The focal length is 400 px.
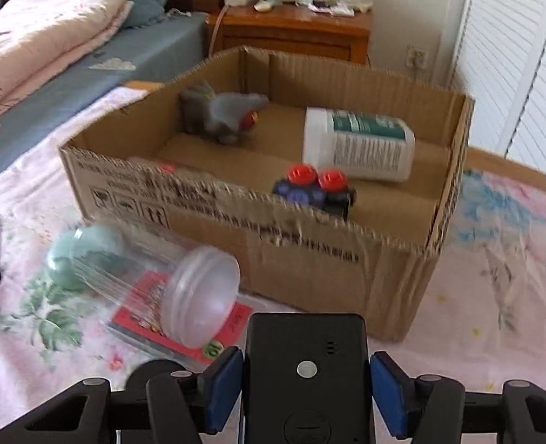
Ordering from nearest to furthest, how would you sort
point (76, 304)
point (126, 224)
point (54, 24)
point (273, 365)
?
point (273, 365) < point (126, 224) < point (76, 304) < point (54, 24)

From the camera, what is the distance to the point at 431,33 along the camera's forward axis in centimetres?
130.8

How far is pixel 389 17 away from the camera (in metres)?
1.308

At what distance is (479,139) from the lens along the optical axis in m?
0.971

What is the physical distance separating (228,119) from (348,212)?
0.425 ft

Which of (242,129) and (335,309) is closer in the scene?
(335,309)

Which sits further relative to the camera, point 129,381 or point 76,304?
point 76,304

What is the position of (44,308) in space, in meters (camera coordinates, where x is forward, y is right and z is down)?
(0.244, -0.160, 0.055)

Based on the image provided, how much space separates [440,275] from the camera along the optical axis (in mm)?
265

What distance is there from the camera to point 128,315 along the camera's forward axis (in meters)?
0.230

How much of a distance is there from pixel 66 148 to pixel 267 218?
15.6 cm

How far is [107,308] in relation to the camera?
0.244 metres

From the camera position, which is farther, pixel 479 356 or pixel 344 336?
pixel 479 356

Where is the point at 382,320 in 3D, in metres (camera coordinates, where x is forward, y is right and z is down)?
(0.209, 0.059, 0.053)

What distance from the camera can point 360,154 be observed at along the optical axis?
11.43 inches

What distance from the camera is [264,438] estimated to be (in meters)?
0.106

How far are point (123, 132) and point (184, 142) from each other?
0.223 ft

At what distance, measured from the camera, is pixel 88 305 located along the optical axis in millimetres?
245

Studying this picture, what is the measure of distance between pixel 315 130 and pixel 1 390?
0.281 metres

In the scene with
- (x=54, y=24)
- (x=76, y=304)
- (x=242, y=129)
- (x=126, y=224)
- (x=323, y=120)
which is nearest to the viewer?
(x=126, y=224)

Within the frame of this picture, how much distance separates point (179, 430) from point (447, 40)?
1560 mm

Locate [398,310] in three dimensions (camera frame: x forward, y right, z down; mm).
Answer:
(199, 65, 46)

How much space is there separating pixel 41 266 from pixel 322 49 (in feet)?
3.313
